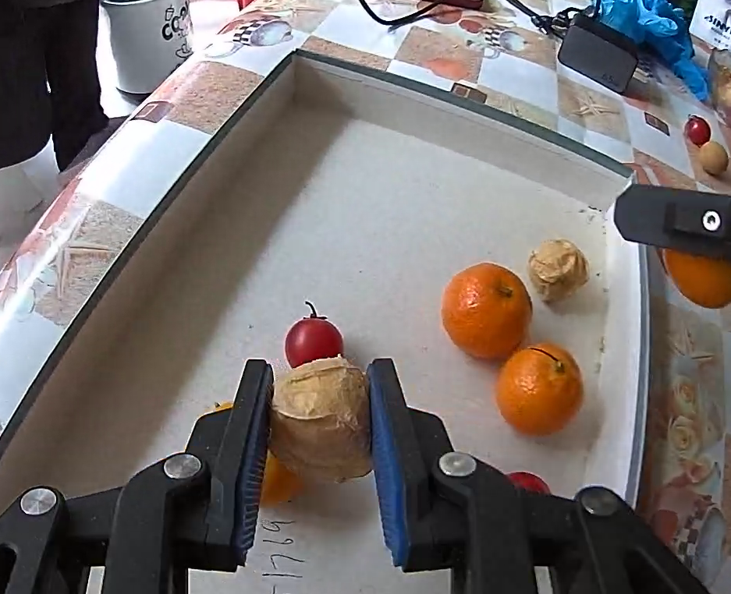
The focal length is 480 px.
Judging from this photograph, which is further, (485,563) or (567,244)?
(567,244)

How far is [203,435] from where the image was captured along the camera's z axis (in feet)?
0.299

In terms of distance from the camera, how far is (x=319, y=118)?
263 millimetres

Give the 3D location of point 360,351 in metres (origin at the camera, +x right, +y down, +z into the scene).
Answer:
(-0.002, 0.022, 0.194)

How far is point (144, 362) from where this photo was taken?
0.577 feet

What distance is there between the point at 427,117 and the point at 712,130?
12.48 inches

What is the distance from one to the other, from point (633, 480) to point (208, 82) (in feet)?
1.003

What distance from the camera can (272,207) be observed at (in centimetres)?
22.5

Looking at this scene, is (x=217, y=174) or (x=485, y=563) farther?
(x=217, y=174)

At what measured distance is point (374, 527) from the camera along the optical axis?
0.522ft

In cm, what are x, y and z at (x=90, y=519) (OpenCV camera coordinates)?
(-4.6, 4.0, 6.7)

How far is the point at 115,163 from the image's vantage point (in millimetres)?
224

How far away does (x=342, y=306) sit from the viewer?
0.203m

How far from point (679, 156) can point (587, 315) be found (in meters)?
0.203

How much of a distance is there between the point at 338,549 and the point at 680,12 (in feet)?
1.956

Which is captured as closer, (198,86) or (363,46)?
(198,86)

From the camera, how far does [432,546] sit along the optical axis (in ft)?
0.226

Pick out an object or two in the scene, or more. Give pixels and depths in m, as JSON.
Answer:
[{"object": "shallow white cardboard tray", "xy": [406, 159], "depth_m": 0.255}, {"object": "small glossy red tomato", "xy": [313, 339], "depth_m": 0.173}]
